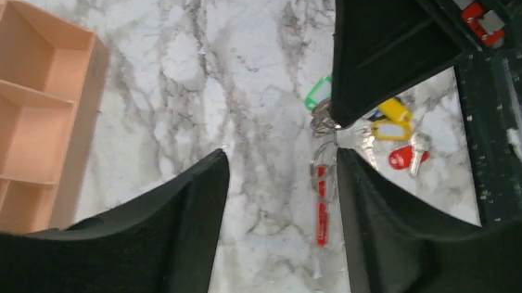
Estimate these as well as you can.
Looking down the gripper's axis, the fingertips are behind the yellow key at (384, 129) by 0.166 m.
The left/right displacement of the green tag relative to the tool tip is 0.035 m right.
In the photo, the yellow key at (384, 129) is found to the right of the gripper.
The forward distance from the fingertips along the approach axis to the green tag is 0.209 m.
